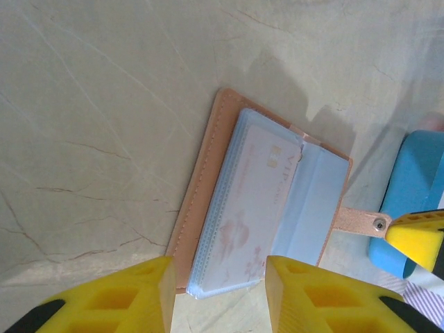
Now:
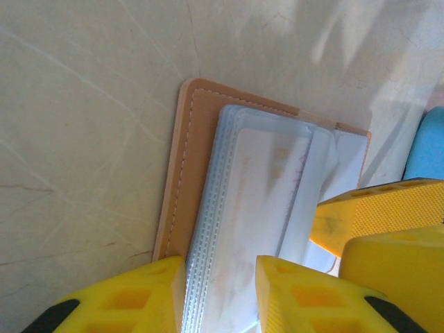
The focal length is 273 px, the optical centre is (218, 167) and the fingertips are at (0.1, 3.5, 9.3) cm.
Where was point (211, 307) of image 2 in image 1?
[215, 256]
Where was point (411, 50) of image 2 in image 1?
[387, 82]
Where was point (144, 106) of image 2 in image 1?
[185, 113]
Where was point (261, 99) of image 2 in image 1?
[265, 110]
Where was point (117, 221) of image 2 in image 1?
[162, 185]
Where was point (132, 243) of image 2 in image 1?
[169, 203]
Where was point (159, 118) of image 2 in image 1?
[193, 121]
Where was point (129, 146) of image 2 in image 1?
[173, 137]
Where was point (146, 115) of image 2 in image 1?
[185, 118]
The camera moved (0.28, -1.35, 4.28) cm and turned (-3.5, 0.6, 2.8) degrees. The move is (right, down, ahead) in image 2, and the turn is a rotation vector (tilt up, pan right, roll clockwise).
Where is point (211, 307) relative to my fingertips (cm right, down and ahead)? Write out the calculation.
Same point in image 1: (215, 256)
Lens distortion: small
Corrected for the turn = (215, 256) rotated by (3.5, -0.6, -2.8) degrees = (216, 238)
Parallax in y = 238 - 307 = -69 px
Pixels from centre = 238 - 167 = 71 px
Depth = (focal length * move down - pixels from centre * move ahead) / parallax = (273 * (-1.35) - 71 * 4.28) / (-69) = (-368.55 - 303.88) / (-69) = -672.43 / (-69) = 9.7 cm
Right of the camera = (x - centre x) * depth / focal length = (211 - 218) * 9.7 / 273 = -0.2 cm
Down from the camera = (y - centre y) * depth / focal length = (307 - 167) * 9.7 / 273 = 5.0 cm
Offset = (right, down, depth) - fingertips = (-0.2, 5.0, 9.7) - (0.1, 3.5, 9.3) = (-0.3, 1.5, 0.4) cm
Would closing now pinch that exact spot? maybe
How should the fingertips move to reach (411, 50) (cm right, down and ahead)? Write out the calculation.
Same point in image 1: (387, 82)
Lens distortion: small
Corrected for the turn = (387, 82) rotated by (3.5, -0.6, -2.8) degrees = (382, 56)
Parallax in x = 382 - 411 = -29 px
Pixels from centre = 382 - 218 = 164 px
Depth = (focal length * move right - pixels from centre * move ahead) / parallax = (273 * 0.28 - 164 * 4.28) / (-29) = (76.44 - 701.92) / (-29) = -625.48 / (-29) = 21.6 cm
Right of the camera ~ 15.5 cm
Down from the camera ~ -9.4 cm
Offset = (right, down, depth) - fingertips = (15.5, -9.4, 21.6) - (0.1, 3.5, 9.3) = (15.4, -12.9, 12.3) cm
Would closing now pinch that exact spot? no
